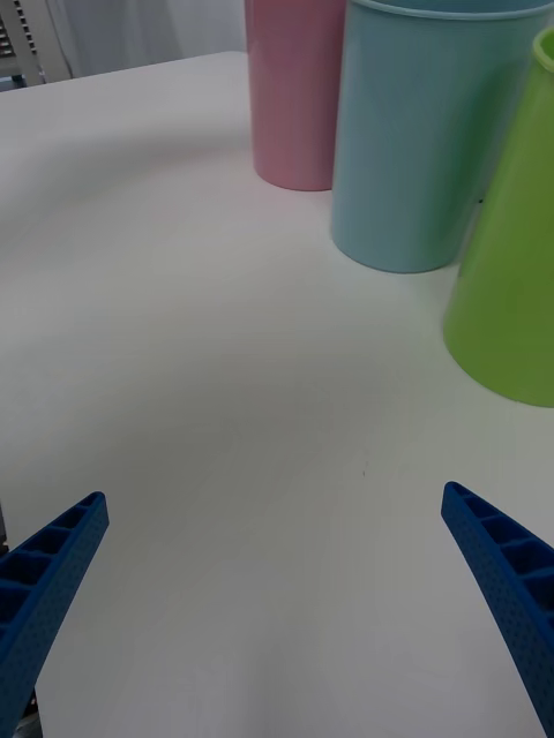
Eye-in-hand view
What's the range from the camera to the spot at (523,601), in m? ~0.11 metres
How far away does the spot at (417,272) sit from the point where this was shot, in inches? ~19 inches
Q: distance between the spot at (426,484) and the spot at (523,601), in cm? ~23 centimetres
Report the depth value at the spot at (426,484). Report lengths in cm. ~32 centimetres
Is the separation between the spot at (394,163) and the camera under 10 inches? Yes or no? No
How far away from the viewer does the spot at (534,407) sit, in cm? ~37 centimetres
